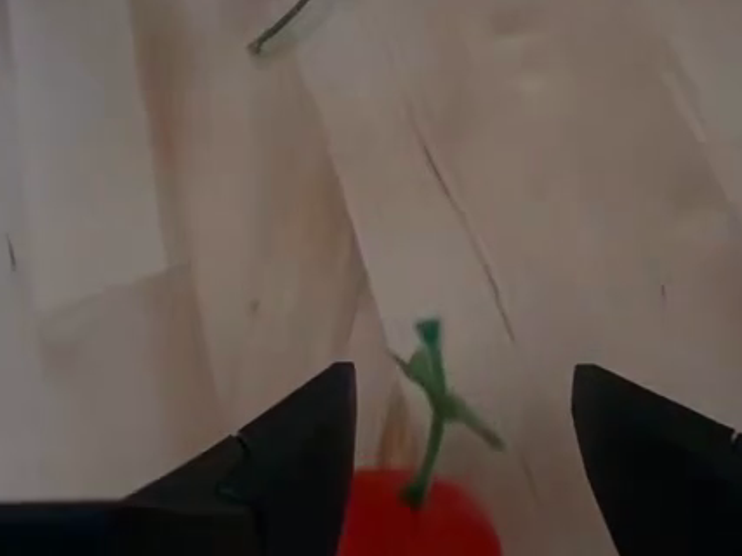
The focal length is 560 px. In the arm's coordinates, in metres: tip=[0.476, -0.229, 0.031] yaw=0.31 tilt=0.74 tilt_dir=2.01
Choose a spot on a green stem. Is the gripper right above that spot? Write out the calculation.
Green stem: pixel (442, 403)
Where the gripper would land: (470, 419)
Error right in the picture ~ -0.007 m
Error up in the picture ~ 0.004 m
Picture right, in the arm's axes = (cos(yaw), sin(yaw)) = (cos(0.31), sin(0.31)) = (0.952, 0.305)
Picture up, in the arm's axes = (-sin(yaw), cos(yaw)) = (-0.305, 0.952)
Move = error right * picture right + error up * picture up = -0.007 * (0.952, 0.305) + 0.004 * (-0.305, 0.952) = (-0.008, 0.002) m
Target = tip + move = (0.476, -0.229) + (-0.008, 0.002) = (0.468, -0.227) m
Distance to move = sqrt((-0.008)**2 + 0.002**2) = 0.008 m
Lined up (within 0.02 m)? 0.008 < 0.02, so yes
